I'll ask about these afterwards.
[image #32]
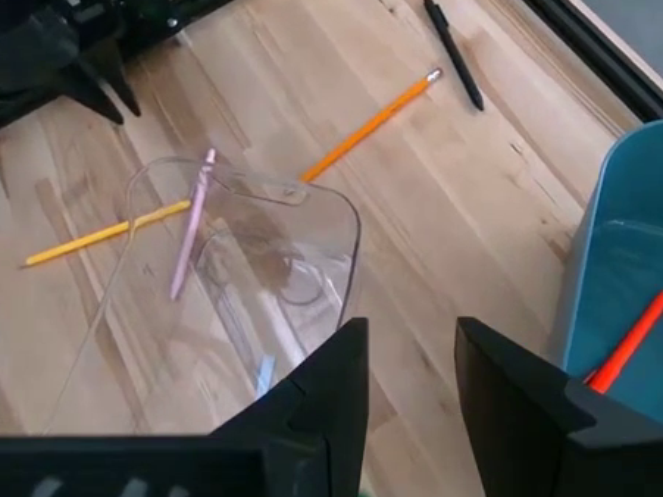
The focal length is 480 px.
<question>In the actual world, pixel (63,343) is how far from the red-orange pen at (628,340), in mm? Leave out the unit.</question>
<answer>469</answer>
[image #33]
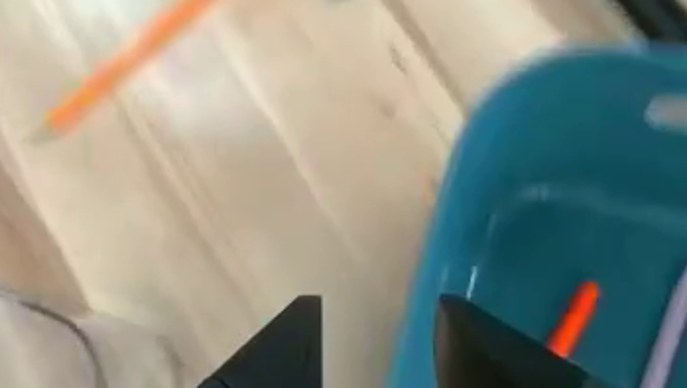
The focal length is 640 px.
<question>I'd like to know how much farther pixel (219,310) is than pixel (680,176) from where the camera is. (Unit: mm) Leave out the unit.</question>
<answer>46</answer>
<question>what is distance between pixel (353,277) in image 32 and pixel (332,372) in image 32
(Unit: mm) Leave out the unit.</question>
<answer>332</answer>
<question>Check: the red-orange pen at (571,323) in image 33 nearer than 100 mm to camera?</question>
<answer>No.</answer>
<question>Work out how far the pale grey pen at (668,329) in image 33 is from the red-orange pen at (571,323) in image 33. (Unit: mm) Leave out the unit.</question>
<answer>45</answer>
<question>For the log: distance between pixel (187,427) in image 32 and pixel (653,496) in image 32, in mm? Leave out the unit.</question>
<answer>396</answer>
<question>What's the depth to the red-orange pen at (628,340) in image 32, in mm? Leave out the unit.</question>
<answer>350</answer>
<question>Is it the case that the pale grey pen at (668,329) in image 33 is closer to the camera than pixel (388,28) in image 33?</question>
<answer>Yes.</answer>
